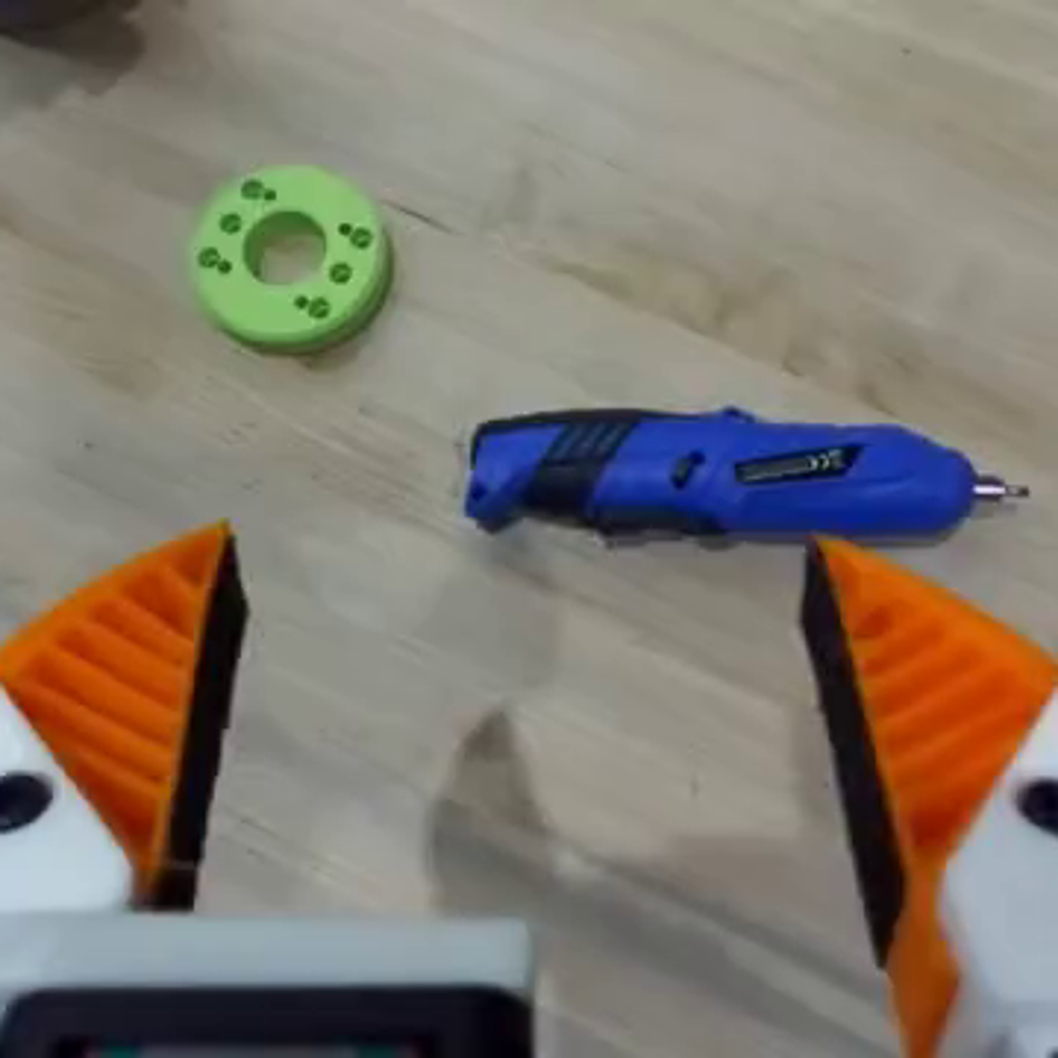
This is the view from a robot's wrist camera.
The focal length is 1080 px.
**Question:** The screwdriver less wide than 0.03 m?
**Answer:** no

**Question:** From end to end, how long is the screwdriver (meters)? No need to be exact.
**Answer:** 0.22

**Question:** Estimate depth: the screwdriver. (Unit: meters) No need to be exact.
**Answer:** 0.42

